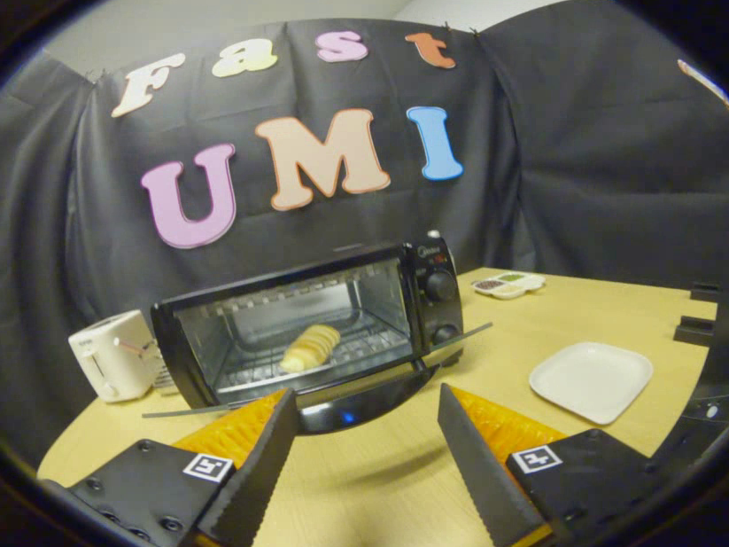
Length of the straight line joining the surface at [403, 405] and the surface at [346, 439]?
[A] 8 centimeters [B] 12 centimeters
A
What's the z-distance of the surface at [190, 225] from the camera?
[A] 387 centimeters [B] 121 centimeters [C] 68 centimeters [D] 216 centimeters
C
Give the depth of the surface at [430, 176] relative to the camera.
[A] 85 centimeters [B] 39 centimeters [C] 185 centimeters [D] 18 centimeters
A
the depth at the surface at [403, 264]?
[A] 68 centimeters [B] 32 centimeters
B
How far off is the surface at [531, 351] from whoever took this picture?
[A] 10 centimeters [B] 5 centimeters [C] 35 centimeters [D] 18 centimeters
C
